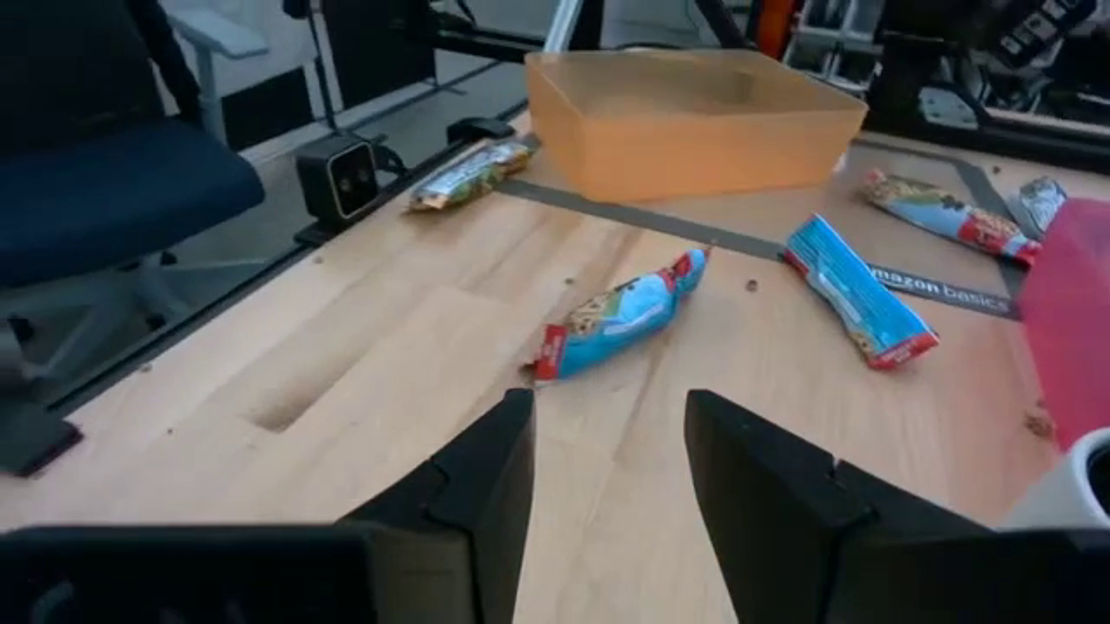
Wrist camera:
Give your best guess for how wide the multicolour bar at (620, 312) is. 3.2 cm
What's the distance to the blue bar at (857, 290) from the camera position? 32.8 cm
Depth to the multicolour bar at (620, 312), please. 29.2 cm
